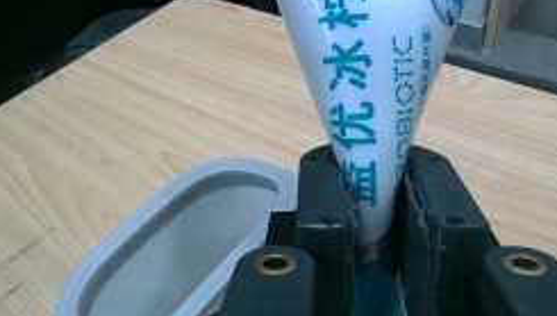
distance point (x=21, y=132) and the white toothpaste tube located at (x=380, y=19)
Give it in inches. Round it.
Roughly 14 inches in a straight line.
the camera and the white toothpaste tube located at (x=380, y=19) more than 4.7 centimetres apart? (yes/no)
yes
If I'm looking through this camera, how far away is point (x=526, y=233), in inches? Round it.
Somewhere near 10 inches.
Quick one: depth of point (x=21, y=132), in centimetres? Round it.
Estimated at 38 centimetres.
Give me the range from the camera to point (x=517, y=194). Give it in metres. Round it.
0.27 metres.
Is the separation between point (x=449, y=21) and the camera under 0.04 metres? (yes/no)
no
